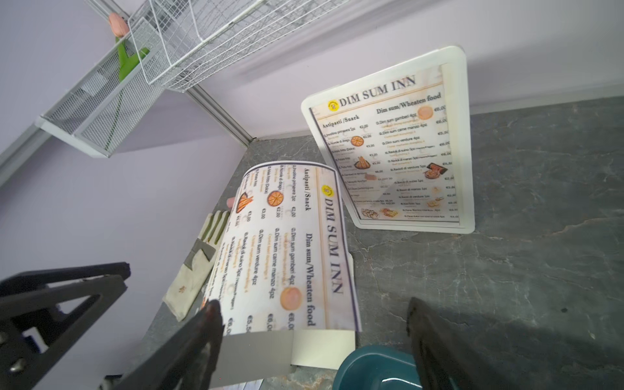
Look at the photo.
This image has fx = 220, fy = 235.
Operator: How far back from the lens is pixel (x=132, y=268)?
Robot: 22.4 inches
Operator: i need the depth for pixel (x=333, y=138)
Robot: 10.9 inches
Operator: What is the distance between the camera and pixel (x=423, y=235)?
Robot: 12.6 inches
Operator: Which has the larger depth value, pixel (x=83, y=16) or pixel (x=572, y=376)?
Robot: pixel (x=83, y=16)
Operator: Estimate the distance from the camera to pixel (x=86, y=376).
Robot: 20.5 inches
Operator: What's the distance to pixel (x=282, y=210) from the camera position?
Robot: 7.2 inches
